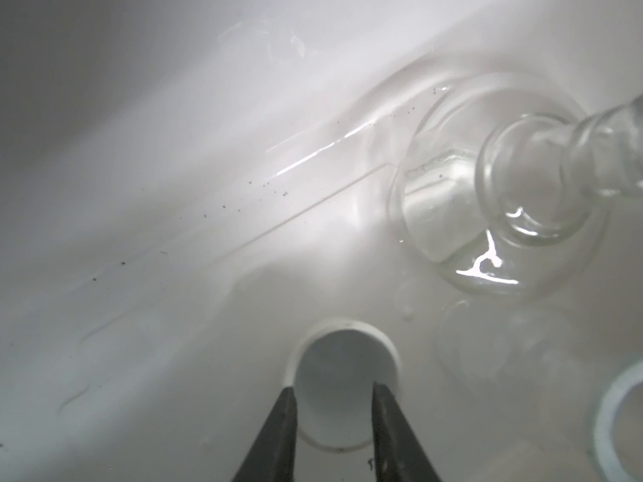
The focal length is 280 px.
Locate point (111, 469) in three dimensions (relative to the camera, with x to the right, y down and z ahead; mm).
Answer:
(-97, 100, 137)

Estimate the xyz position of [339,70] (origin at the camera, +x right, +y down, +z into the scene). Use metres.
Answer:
(0.009, -0.078, 0.139)

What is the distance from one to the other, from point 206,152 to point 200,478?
146 mm

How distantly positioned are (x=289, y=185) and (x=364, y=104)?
2.09 inches

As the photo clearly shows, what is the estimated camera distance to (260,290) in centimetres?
13.9

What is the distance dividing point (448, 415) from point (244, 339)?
0.113 metres

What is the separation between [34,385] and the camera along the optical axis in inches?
5.27

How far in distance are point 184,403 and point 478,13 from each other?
235mm

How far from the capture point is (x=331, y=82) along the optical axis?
0.139 m

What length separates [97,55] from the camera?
136 millimetres

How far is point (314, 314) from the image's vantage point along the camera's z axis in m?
0.142

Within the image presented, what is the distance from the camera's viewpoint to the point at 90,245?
0.136m

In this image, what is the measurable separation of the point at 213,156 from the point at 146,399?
0.364 feet

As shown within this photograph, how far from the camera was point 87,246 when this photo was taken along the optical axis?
0.445ft

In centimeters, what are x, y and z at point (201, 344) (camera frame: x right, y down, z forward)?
(-5.7, 4.6, 13.9)

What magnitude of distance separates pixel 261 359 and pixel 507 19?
20.8 cm

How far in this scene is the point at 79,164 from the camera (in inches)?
5.32

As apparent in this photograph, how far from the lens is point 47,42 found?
0.443 feet
